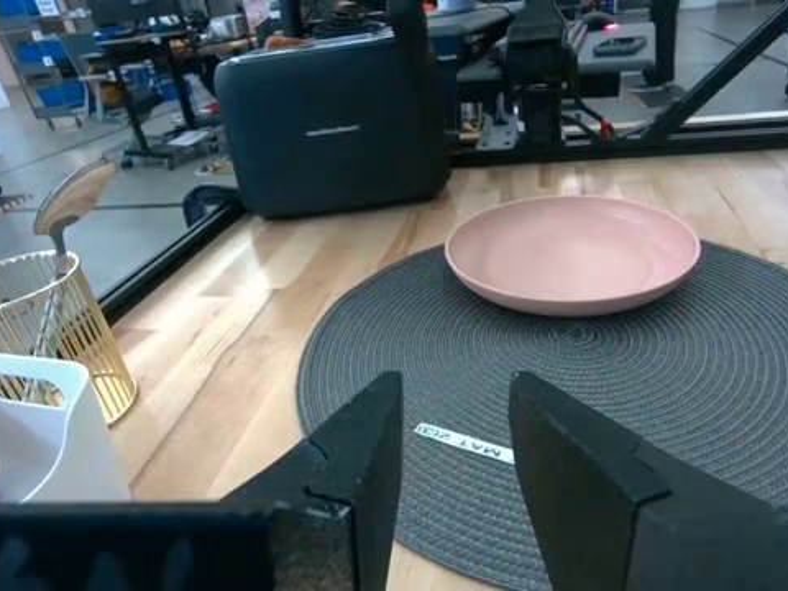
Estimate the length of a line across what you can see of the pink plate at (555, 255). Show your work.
Physical span: about 18.6 cm
Edge pixels: (447, 256), (698, 256)
Span in pixels = 698 - 447 = 251 px
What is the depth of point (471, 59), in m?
1.13
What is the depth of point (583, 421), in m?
0.08
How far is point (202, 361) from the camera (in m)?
0.39
